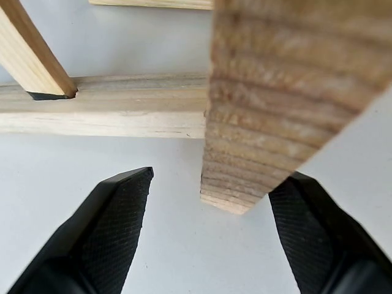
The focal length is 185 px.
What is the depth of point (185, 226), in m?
0.11
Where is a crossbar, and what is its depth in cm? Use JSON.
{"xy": [104, 110], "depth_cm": 10.4}
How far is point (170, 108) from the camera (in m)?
0.10
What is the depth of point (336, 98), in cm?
4.1
